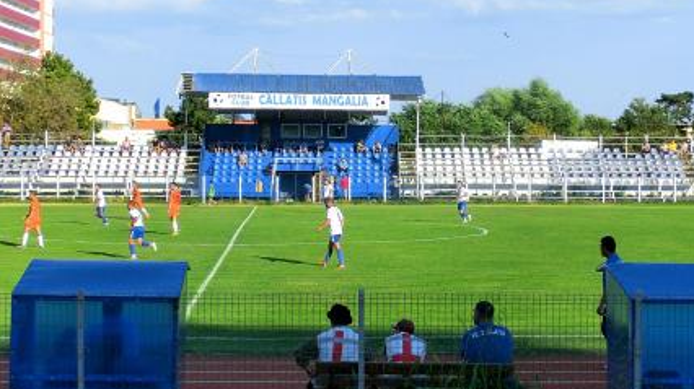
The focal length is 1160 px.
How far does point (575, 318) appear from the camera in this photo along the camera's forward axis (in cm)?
1891

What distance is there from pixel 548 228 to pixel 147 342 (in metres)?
29.9

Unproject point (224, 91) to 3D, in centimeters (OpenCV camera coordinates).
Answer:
(-660, -551, 6228)

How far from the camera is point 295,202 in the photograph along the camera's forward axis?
60.4 metres

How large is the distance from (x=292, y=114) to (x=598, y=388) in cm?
5320

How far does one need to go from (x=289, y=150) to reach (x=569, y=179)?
15.4 meters

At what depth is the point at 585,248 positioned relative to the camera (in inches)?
1247

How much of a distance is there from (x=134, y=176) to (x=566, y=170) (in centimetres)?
2349

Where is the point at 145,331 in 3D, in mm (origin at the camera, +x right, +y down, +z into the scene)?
(-1845, 1255, 10665)

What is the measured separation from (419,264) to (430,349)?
11886 millimetres

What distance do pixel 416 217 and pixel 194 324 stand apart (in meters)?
29.1

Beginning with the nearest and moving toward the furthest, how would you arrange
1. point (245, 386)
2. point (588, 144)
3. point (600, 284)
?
point (245, 386), point (600, 284), point (588, 144)

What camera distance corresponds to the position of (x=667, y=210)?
5285 cm

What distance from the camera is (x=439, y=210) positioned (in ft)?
170

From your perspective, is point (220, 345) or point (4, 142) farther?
point (4, 142)

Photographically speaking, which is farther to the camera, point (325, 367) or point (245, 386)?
point (245, 386)

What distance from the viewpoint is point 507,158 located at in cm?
6542

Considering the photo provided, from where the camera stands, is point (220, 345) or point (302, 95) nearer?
point (220, 345)

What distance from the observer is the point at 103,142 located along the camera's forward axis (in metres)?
76.2

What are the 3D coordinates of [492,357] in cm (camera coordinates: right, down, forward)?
(140, 157, 1125)

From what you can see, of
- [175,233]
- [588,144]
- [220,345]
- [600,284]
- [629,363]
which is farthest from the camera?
[588,144]

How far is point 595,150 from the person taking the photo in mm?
67618

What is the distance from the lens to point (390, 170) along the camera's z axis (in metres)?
64.5
